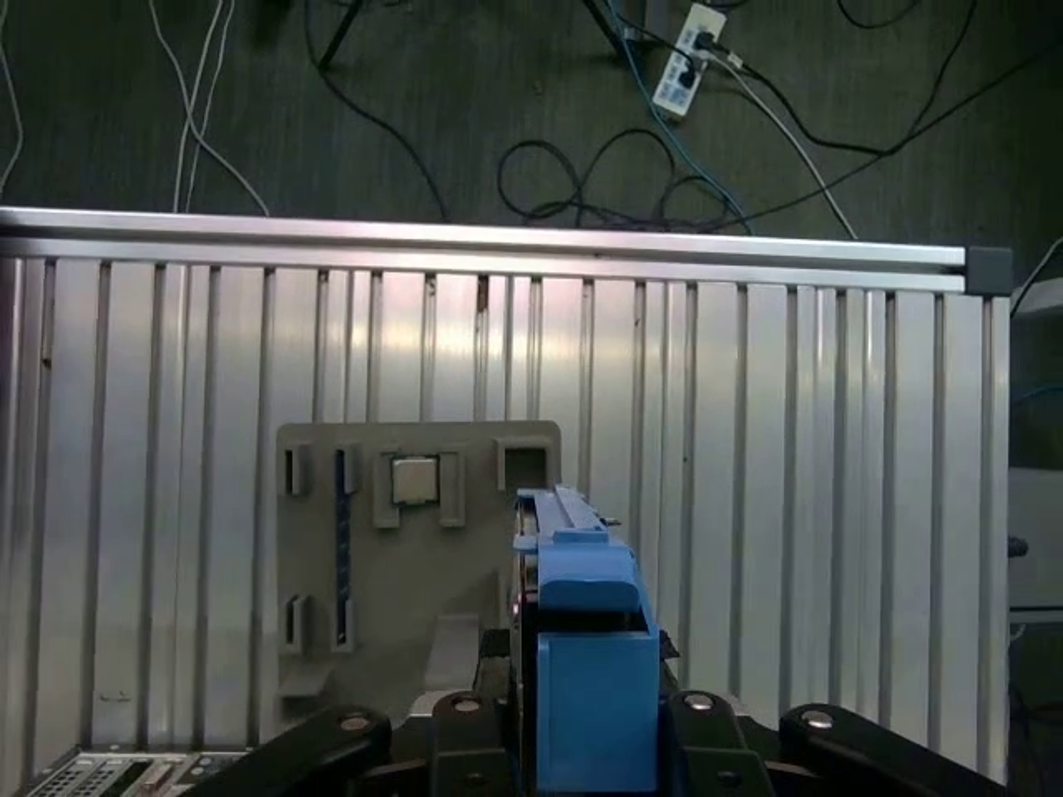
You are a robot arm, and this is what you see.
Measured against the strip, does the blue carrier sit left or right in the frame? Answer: Right
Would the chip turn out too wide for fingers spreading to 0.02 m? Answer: Yes
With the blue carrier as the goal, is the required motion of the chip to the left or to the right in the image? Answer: Right
